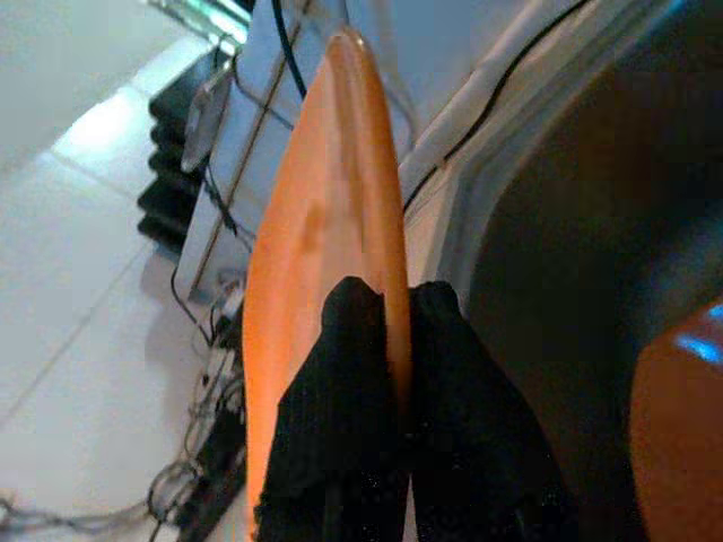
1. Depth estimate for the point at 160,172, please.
70.6 centimeters.
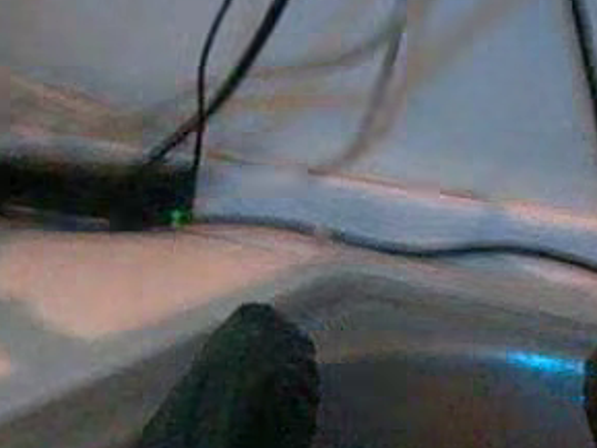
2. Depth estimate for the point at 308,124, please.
48.1 centimeters.
